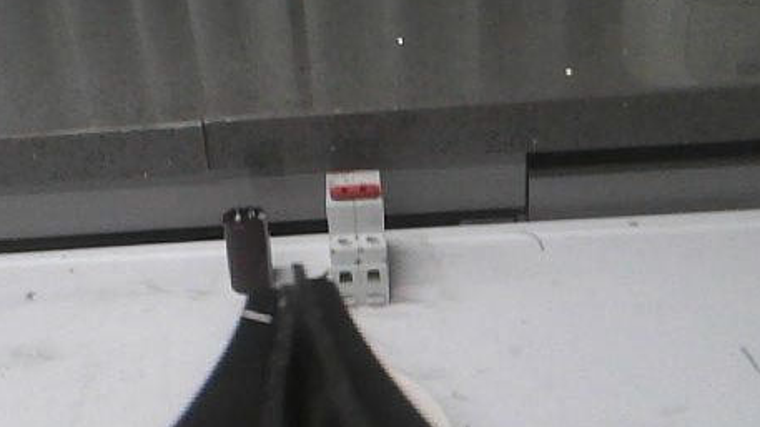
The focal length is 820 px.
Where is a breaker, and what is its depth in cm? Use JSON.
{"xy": [355, 191], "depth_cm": 51.3}
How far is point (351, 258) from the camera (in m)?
0.507
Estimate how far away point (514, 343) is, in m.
0.473
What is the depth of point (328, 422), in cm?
7.8
